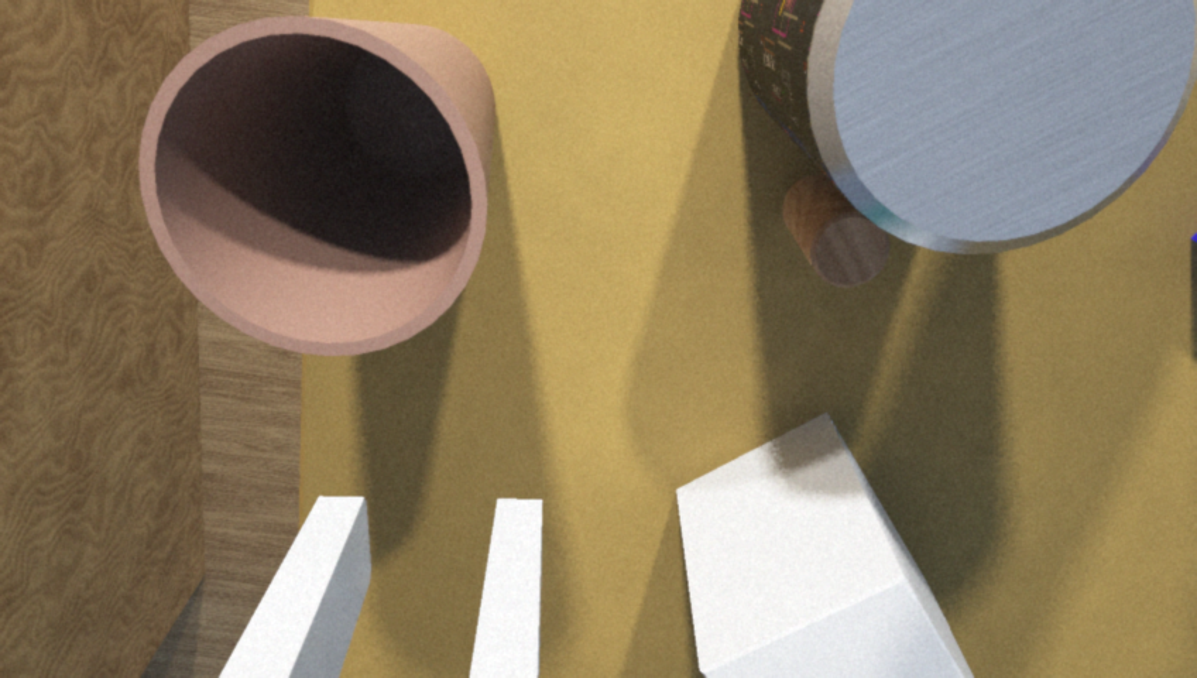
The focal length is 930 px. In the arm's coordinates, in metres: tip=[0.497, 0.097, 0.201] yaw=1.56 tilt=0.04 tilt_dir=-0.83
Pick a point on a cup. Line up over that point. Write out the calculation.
Cup: at (322, 178)
Where the gripper would land: (520, 235)
Gap right in the image ≈ -0.050 m
Gap up in the image ≈ 0.026 m
Image right, in the arm's axes = (cos(yaw), sin(yaw)) = (cos(1.56), sin(1.56)) = (0.011, 1.000)
Image up, in the arm's axes = (-sin(yaw), cos(yaw)) = (-1.000, 0.011)
Move = gap right × image right + gap up × image up = -0.050 × (0.011, 1.000) + 0.026 × (-1.000, 0.011) = (-0.027, -0.050) m
Goal = tip + move = (0.497, 0.097) + (-0.027, -0.050) = (0.470, 0.047) m
Length of the move = √((-0.027)² + (-0.050)²) = 0.057 m
Lined up before moving (within 0.02 m)? 0.057 ≥ 0.02, so no
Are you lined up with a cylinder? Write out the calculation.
Cylinder: at (834, 233)
Where the gripper would land: (520, 235)
Gap right in the image ≈ 0.089 m
Gap up in the image ≈ 0.018 m
Image right, in the arm's axes = (cos(yaw), sin(yaw)) = (cos(1.56), sin(1.56)) = (0.011, 1.000)
Image up, in the arm's axes = (-sin(yaw), cos(yaw)) = (-1.000, 0.011)
Move = gap right × image right + gap up × image up = 0.089 × (0.011, 1.000) + 0.018 × (-1.000, 0.011) = (-0.017, 0.089) m
Goal = tip + move = (0.497, 0.097) + (-0.017, 0.089) = (0.480, 0.186) m
Length of the move = √((-0.017)² + 0.089²) = 0.091 m
Lined up (within 0.02 m)? 0.091 ≥ 0.02, so no
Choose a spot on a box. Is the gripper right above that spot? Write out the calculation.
Box: at (806, 571)
Where the gripper would land: (520, 235)
Gap right in the image ≈ 0.087 m
Gap up in the image ≈ -0.072 m
Image right, in the arm's axes = (cos(yaw), sin(yaw)) = (cos(1.56), sin(1.56)) = (0.011, 1.000)
Image up, in the arm's axes = (-sin(yaw), cos(yaw)) = (-1.000, 0.011)
Move = gap right × image right + gap up × image up = 0.087 × (0.011, 1.000) + (-0.072) × (-1.000, 0.011) = (0.073, 0.086) m
Goal = tip + move = (0.497, 0.097) + (0.073, 0.086) = (0.570, 0.183) m
Length of the move = √(0.073² + 0.086²) = 0.113 m
Lined up (within 0.02 m)? 0.113 ≥ 0.02, so no
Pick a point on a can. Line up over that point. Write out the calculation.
Can: at (974, 106)
Where the gripper would land: (520, 235)
Gap right in the image ≈ 0.095 m
Gap up in the image ≈ 0.063 m
Image right, in the arm's axes = (cos(yaw), sin(yaw)) = (cos(1.56), sin(1.56)) = (0.011, 1.000)
Image up, in the arm's axes = (-sin(yaw), cos(yaw)) = (-1.000, 0.011)
Move = gap right × image right + gap up × image up = 0.095 × (0.011, 1.000) + 0.063 × (-1.000, 0.011) = (-0.062, 0.096) m
Goal = tip + move = (0.497, 0.097) + (-0.062, 0.096) = (0.435, 0.193) m
Length of the move = √((-0.062)² + 0.096²) = 0.114 m
Lined up before moving (within 0.02 m)? 0.114 ≥ 0.02, so no
